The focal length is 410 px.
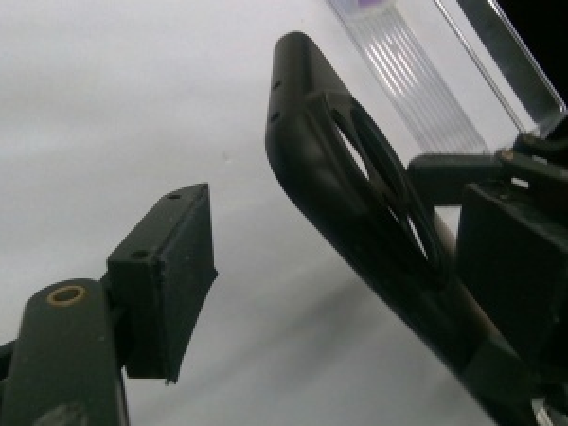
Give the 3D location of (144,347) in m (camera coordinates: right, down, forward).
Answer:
(-0.023, 0.023, 0.070)

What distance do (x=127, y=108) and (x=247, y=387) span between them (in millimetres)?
150

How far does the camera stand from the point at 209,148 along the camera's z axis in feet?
0.75

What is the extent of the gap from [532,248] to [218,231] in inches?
6.20

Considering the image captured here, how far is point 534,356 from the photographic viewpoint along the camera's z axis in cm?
7.6

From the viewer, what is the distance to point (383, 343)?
23.9 centimetres

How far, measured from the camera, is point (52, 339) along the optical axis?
0.06 metres

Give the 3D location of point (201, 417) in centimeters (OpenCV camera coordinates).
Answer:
(-3.5, 8.7, 17.5)

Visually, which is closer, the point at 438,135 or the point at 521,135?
the point at 521,135

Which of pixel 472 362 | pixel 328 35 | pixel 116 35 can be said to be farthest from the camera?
pixel 328 35

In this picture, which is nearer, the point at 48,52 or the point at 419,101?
the point at 48,52

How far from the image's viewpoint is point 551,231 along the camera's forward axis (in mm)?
75

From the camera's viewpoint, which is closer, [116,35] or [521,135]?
[521,135]

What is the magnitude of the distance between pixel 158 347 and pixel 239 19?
262 mm

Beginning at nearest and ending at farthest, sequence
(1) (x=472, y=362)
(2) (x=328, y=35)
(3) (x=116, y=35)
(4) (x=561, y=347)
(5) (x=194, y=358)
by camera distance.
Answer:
(4) (x=561, y=347)
(1) (x=472, y=362)
(5) (x=194, y=358)
(3) (x=116, y=35)
(2) (x=328, y=35)

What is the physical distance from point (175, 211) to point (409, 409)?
0.677 feet

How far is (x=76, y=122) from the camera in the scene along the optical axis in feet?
0.64

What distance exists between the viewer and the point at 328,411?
206 millimetres

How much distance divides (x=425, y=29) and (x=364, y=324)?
0.32 metres

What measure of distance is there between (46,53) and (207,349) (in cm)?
16.2

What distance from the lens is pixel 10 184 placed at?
0.17m

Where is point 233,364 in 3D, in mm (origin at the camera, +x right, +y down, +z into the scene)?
(-23, 70, 190)

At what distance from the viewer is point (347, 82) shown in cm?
31.6
